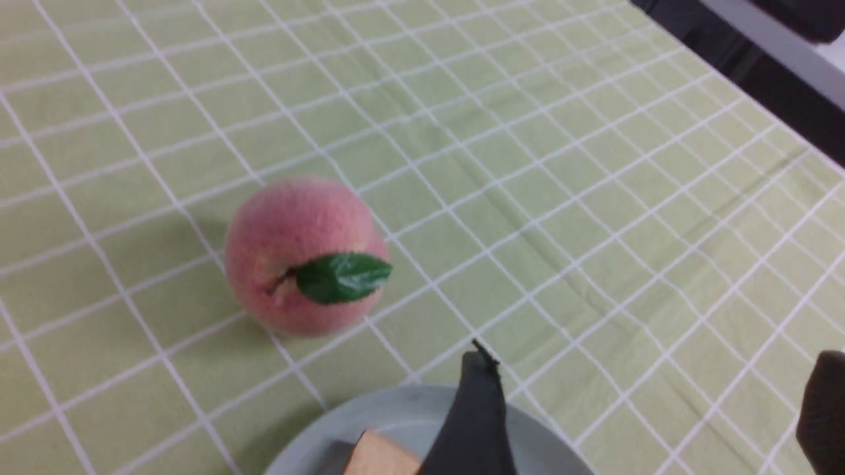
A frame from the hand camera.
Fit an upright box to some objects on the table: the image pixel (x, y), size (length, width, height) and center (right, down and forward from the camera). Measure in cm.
pink peach: [284, 225]; [7.3, 5.9, 7.5]; [-6.0, 1.9, 29.8] cm

